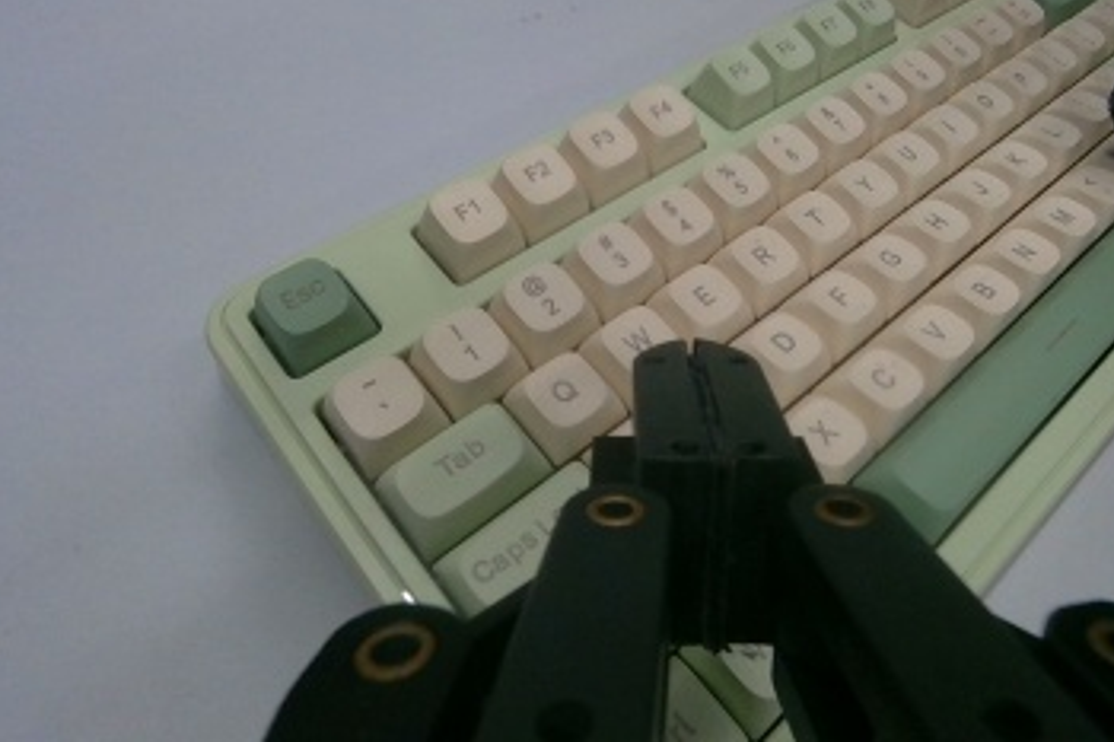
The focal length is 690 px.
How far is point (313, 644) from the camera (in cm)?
13.2
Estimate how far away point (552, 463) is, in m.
0.13
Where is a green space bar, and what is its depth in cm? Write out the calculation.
Position in the image: (943, 460)
Edges: (1004, 338), (1065, 398)
Span in the image = sqrt((1065 - 1004)^2 + (398 - 338)^2) = 86 px
Real span: about 1.7 cm
Depth = focal length * real span / span in the image = 690 * 1.7 / 86 = 13.6 cm
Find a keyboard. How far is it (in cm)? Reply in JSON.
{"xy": [857, 205], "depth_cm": 17.0}
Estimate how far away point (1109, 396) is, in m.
0.15
